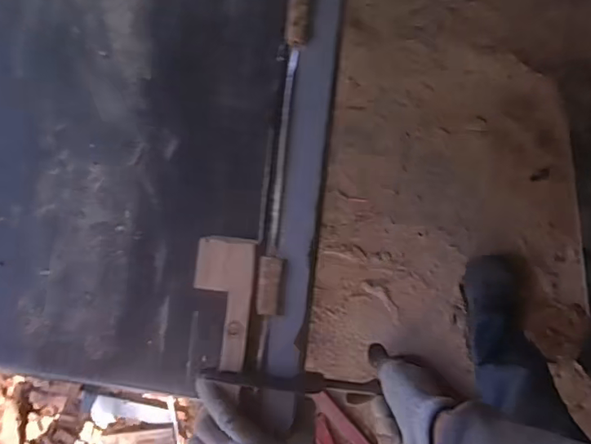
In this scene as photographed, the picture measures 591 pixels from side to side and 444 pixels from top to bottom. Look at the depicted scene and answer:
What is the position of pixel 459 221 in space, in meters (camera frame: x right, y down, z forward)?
(0.416, -0.001, 1.326)

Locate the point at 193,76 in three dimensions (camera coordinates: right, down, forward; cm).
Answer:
(-12.2, -17.5, 62.5)

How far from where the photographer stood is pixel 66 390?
4.633 feet

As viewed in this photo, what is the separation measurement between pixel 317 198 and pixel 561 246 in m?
0.96

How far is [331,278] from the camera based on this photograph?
54.39 inches

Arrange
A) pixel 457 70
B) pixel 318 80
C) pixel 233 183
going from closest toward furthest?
pixel 318 80 < pixel 233 183 < pixel 457 70

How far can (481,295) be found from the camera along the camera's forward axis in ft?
4.19

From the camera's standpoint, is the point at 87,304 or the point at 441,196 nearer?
the point at 87,304

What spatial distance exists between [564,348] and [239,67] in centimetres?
113.3

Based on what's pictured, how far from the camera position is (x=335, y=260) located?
1.38 metres

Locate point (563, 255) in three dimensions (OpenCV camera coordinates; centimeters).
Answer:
(65.2, 8.2, 126.7)

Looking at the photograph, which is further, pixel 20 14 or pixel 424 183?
pixel 424 183

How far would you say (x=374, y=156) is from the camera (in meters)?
1.35

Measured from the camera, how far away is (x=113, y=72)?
639mm

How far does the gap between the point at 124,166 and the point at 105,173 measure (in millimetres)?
27

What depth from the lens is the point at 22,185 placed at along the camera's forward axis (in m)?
0.66

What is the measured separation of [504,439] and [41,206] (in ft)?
1.89

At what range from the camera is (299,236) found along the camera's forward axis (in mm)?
542

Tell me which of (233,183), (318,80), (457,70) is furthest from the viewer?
(457,70)

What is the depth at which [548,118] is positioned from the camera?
1.25 meters

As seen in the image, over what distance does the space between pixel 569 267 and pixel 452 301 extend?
0.945 ft

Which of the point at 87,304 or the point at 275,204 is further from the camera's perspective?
the point at 87,304

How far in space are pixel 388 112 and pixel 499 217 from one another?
384mm
